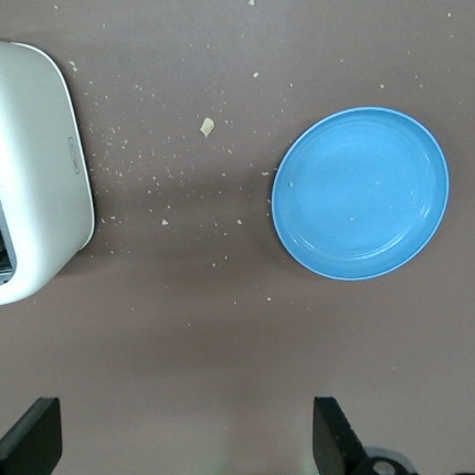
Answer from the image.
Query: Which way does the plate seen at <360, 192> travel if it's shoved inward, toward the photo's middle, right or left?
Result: Left.
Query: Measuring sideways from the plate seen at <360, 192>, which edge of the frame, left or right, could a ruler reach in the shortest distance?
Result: Right.
